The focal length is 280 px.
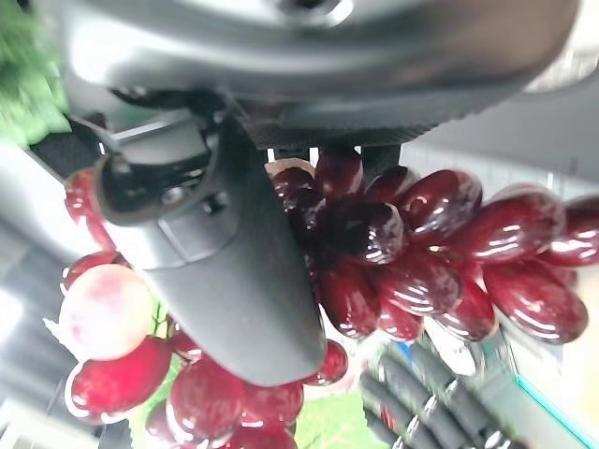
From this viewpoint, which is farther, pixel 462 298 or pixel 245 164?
pixel 462 298

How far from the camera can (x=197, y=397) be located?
0.101m

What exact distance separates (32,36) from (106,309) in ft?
0.568

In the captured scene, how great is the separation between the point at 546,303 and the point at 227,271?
0.339ft

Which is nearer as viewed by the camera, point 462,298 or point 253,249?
point 253,249

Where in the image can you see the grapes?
(421, 253)

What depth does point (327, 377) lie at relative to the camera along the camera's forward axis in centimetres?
12.2

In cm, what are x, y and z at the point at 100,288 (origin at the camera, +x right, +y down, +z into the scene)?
(-7.0, 2.0, 9.9)

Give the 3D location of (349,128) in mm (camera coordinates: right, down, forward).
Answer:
(13, -27, 74)

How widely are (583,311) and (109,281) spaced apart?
0.161m

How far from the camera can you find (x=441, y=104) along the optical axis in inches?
2.41

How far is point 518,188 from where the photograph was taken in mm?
102

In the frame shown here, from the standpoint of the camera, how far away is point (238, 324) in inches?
3.08

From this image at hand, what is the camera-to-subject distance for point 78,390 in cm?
10.0

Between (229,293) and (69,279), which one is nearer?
(229,293)

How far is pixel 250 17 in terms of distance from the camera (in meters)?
0.040

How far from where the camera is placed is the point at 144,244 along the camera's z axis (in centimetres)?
5.9

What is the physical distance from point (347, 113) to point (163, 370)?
0.365 ft
